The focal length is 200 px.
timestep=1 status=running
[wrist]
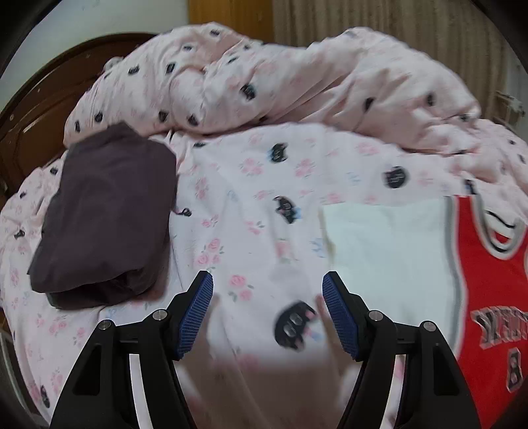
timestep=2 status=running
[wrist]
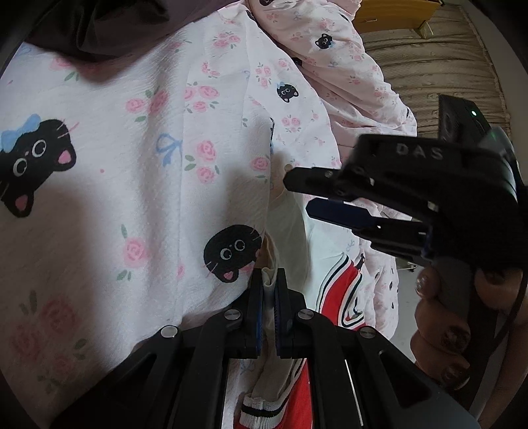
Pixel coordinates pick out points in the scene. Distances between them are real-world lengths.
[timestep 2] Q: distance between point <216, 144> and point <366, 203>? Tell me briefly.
My estimate is 12.1 inches.
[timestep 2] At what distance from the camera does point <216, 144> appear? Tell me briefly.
Roughly 3.9 inches.
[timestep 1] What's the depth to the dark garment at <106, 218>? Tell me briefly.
Roughly 4.6 inches from the viewpoint.
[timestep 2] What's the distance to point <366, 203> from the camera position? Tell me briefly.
Roughly 12.9 inches.
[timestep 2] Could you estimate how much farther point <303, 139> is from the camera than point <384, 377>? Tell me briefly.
About 7.5 inches further away.
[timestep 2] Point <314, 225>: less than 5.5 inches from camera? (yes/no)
No
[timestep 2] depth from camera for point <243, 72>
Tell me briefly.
It's 5.5 inches away.
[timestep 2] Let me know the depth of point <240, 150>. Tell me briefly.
Approximately 4.7 inches.
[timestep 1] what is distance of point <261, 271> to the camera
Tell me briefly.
The depth is 5.8 inches.
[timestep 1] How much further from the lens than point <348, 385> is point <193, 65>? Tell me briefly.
Looks like 9.5 inches.
